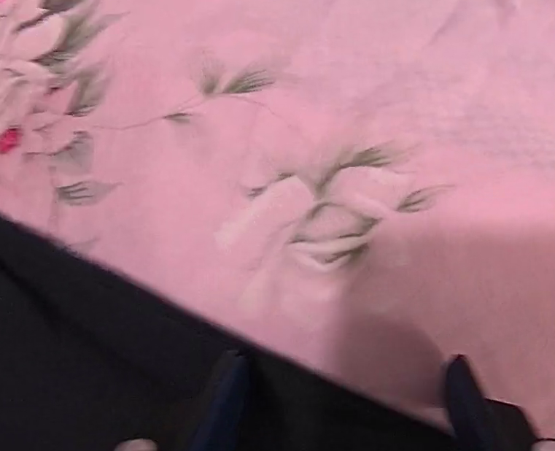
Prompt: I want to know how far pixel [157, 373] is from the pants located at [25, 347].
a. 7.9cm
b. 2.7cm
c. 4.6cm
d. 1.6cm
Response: c

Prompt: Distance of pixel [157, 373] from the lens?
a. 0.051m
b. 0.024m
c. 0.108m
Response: c

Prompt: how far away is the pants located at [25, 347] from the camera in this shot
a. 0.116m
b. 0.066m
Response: a

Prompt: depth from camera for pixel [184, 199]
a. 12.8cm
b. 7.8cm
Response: a

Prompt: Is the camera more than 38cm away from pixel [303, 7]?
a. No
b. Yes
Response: a

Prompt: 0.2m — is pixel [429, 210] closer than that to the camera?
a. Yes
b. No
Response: a

